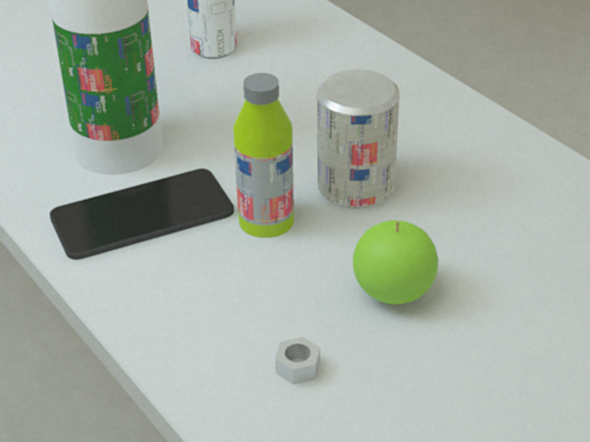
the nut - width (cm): 3.4
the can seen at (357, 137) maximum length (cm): 12.7
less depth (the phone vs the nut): nut
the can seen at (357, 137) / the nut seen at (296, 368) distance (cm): 23.4
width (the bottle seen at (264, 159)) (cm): 4.9
